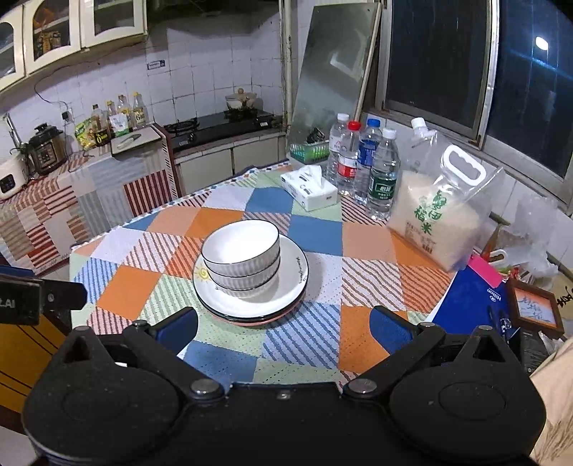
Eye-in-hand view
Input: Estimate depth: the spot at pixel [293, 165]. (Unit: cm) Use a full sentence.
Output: The camera sees the spot at pixel [293, 165] at a depth of 80.2 centimetres.
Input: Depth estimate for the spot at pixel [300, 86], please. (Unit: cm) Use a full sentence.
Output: Relative to the camera, the spot at pixel [300, 86] sits at a depth of 117.0 centimetres.
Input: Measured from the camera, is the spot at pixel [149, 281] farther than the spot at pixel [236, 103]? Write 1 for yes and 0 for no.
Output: 0
